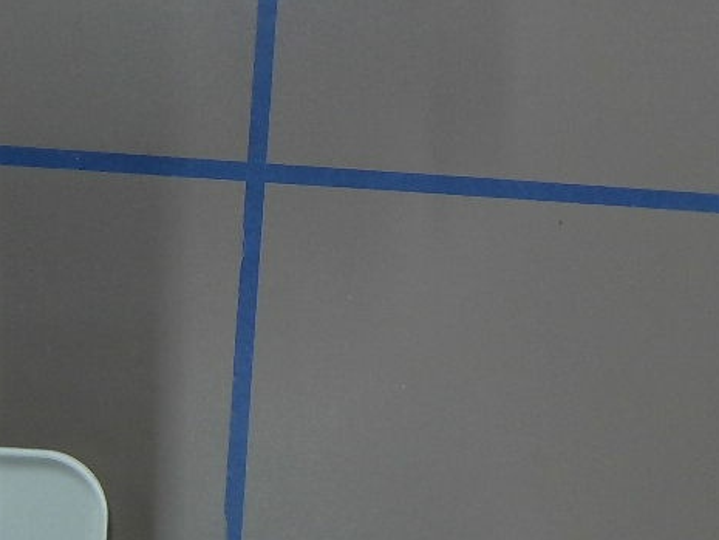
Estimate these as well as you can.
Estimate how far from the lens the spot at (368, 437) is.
around 38.3 cm

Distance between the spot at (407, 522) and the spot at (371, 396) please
around 7.0 cm

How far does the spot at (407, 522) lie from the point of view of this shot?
around 38.6 cm

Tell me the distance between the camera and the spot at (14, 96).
around 35.8 cm

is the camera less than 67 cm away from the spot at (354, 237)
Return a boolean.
true

